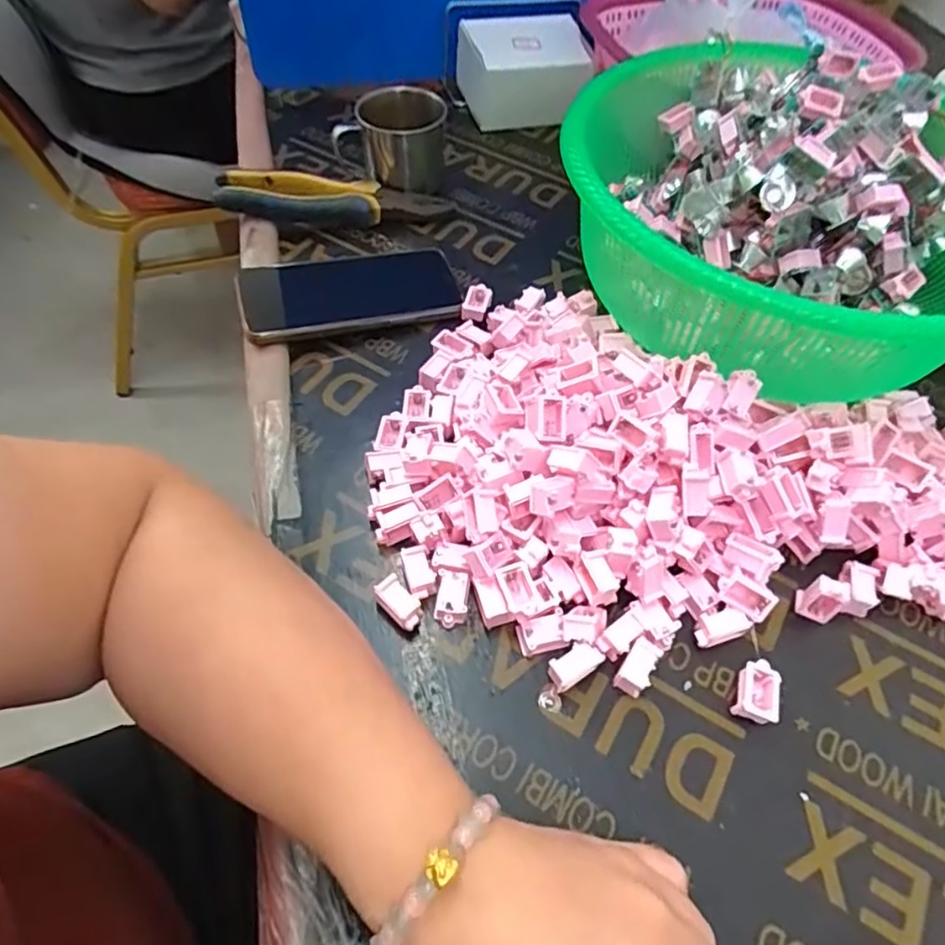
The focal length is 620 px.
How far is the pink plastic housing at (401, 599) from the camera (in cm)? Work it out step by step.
Edges: (378, 583), (417, 626)
True size ≈ 3.2 cm
Size in the image = sqrt((417 - 378)^2 + (626 - 583)^2) = 58 px
Depth = focal length * true size / size in the image = 620 * 3.2 / 58 = 34.2 cm
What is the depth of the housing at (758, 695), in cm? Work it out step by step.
Edges: (761, 658), (761, 725)
True size ≈ 3.5 cm
Size in the image = 725 - 658 = 67 px
Depth = focal length * true size / size in the image = 620 * 3.5 / 67 = 32.4 cm
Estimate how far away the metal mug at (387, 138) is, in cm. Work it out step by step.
Edges: (331, 139), (445, 140)
True size ≈ 9.9 cm
Size in the image = sqrt((445 - 331)^2 + (140 - 139)^2) = 114 px
Depth = focal length * true size / size in the image = 620 * 9.9 / 114 = 53.8 cm
